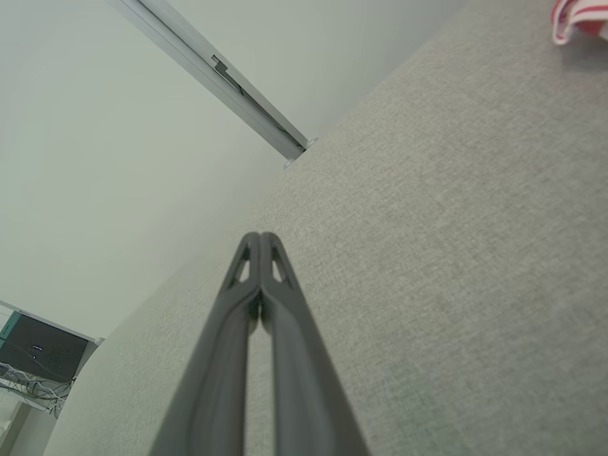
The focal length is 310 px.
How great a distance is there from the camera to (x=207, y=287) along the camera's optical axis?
0.349 metres

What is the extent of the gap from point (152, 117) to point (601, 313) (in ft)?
2.295

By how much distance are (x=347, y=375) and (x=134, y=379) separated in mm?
305

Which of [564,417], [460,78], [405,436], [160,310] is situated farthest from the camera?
[160,310]

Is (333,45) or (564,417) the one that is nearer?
(564,417)

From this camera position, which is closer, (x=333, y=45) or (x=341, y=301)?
(x=341, y=301)

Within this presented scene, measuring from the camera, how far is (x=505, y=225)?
16.5 cm

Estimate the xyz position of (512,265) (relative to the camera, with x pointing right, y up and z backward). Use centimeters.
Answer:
(9.4, -1.7, -15.3)

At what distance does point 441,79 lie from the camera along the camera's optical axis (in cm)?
27.2

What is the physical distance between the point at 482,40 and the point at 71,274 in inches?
40.96

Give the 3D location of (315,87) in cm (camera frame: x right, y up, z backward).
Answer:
(2.2, 28.1, -62.1)

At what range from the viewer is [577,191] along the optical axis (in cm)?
15.2

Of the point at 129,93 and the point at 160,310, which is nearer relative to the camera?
the point at 160,310

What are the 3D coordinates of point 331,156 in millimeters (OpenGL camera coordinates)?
(28, 75, -329)

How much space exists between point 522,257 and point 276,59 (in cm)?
56.1

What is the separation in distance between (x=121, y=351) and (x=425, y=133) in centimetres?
50.0

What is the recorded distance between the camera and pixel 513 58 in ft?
0.746

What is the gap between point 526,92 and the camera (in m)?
0.202

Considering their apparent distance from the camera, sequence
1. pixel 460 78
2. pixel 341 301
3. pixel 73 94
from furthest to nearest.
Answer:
pixel 73 94
pixel 460 78
pixel 341 301

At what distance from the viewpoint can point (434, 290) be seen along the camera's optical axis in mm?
169

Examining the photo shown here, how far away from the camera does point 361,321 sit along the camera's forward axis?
0.611 feet

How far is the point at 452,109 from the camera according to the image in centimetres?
23.9

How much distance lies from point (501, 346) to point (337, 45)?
23.16 inches
